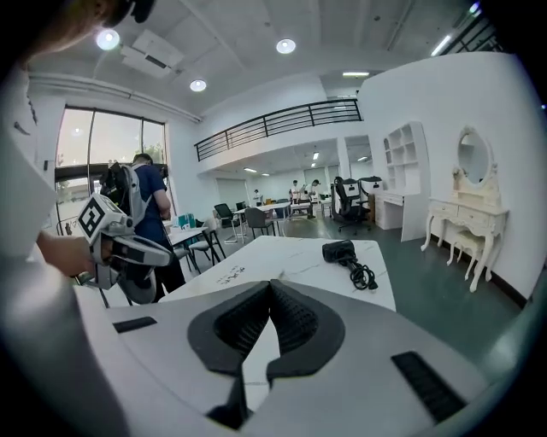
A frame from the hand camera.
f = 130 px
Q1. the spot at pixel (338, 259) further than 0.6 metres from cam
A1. No

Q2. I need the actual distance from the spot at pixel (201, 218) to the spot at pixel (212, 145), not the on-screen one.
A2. 3.03 metres

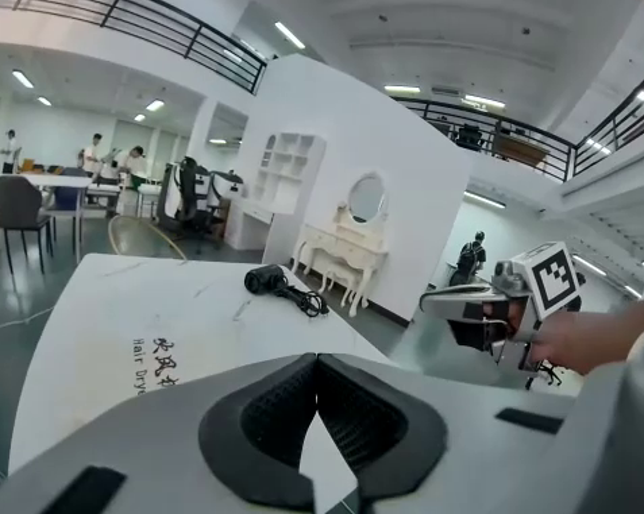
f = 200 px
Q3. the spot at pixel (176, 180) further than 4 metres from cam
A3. No

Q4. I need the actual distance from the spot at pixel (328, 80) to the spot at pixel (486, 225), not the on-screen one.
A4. 4.38 metres

